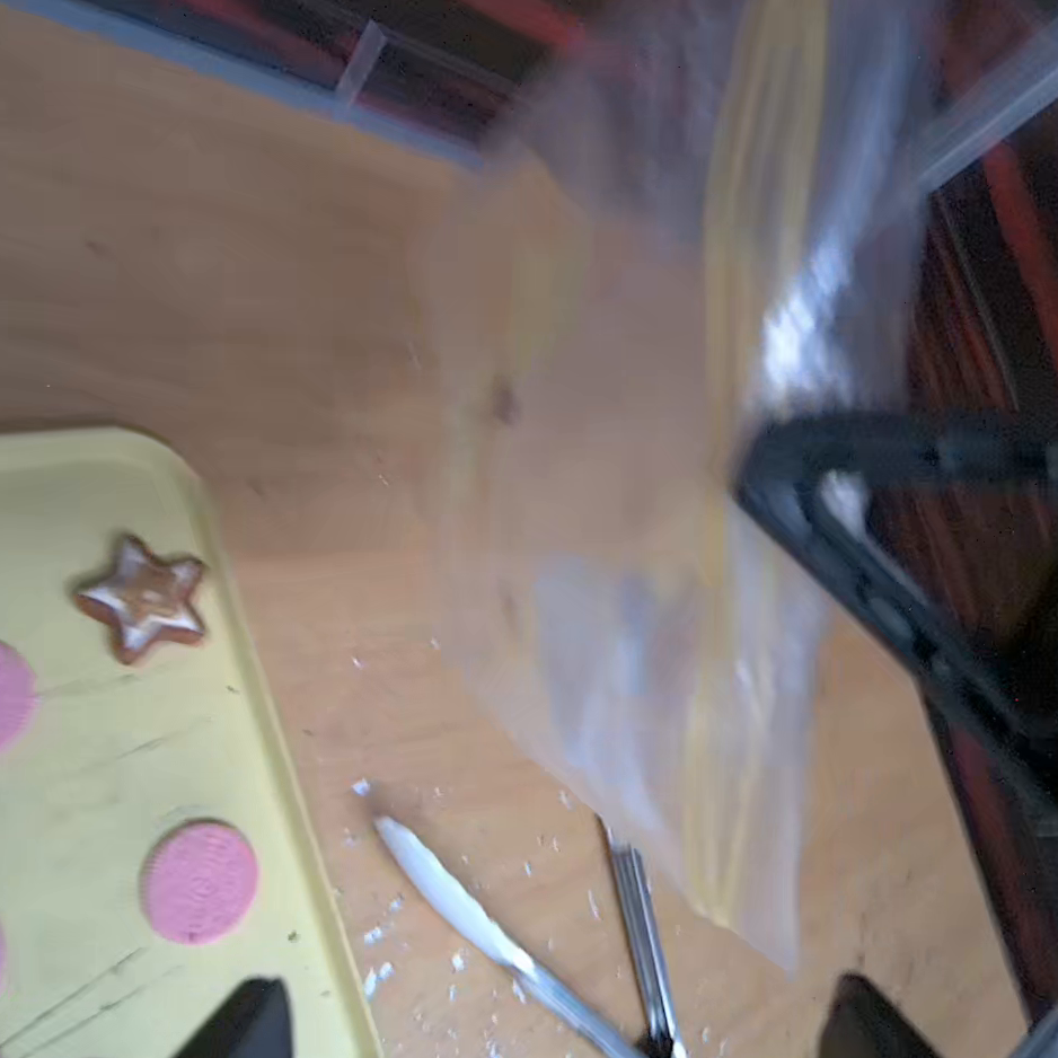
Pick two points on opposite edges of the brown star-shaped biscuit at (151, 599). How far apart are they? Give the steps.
Actual size ≈ 4.7 cm
Edges: (115, 550), (184, 643)
Apparent size = √((184 - 115)² + (643 - 550)²) = 116 px
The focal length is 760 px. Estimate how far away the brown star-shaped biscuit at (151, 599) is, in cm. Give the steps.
Depth = focal length · actual size / apparent size = 760 · 4.7 / 116 = 30.8 cm
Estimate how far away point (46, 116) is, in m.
0.369
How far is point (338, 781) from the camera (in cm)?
35.7
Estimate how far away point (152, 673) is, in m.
0.322
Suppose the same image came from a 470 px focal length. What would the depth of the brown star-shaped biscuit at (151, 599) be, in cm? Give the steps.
Depth = focal length · actual size / apparent size = 470 · 4.7 / 116 = 19.0 cm
